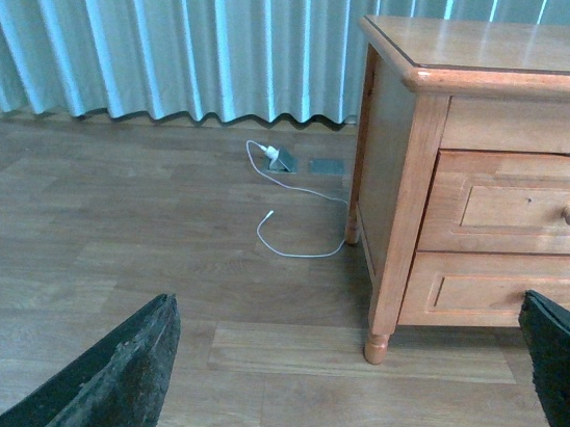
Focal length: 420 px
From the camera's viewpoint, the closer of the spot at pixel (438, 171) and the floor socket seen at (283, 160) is the spot at pixel (438, 171).
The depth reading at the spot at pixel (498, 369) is 70.0 centimeters.
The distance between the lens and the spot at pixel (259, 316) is 81.8 centimeters.
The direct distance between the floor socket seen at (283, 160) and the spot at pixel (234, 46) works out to 48.6 centimeters.
